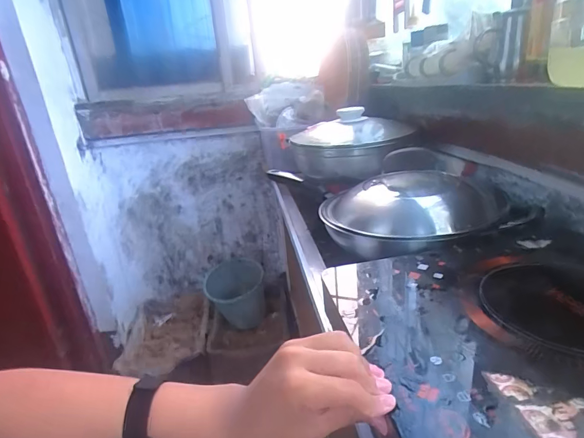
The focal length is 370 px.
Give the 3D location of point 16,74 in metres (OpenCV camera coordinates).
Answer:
(-0.904, -0.476, 1.224)

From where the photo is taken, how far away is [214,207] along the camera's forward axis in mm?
1701

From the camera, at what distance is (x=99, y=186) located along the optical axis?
4.876 ft

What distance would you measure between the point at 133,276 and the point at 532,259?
1.661 meters

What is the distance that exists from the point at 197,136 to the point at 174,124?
0.100 metres

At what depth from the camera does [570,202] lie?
582mm

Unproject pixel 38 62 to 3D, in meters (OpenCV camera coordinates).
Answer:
(-0.989, -0.610, 1.455)

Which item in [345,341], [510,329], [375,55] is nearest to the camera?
[345,341]

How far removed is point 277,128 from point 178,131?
1.735ft

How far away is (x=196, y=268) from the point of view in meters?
1.873

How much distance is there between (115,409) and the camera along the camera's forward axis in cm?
32.8

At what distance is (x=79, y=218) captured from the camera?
138.2 centimetres

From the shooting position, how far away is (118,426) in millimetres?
321

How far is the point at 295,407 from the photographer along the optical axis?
0.279 m

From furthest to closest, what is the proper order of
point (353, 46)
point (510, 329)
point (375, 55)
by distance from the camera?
point (375, 55) > point (353, 46) > point (510, 329)

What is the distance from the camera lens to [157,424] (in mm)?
322

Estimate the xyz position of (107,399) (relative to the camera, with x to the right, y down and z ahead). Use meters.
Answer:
(-0.165, 0.161, 0.332)

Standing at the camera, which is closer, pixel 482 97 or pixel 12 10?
pixel 482 97

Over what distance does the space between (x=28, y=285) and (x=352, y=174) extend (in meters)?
1.267

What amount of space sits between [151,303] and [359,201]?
1378 mm

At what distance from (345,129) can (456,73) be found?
275 mm

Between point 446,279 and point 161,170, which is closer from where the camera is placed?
point 446,279
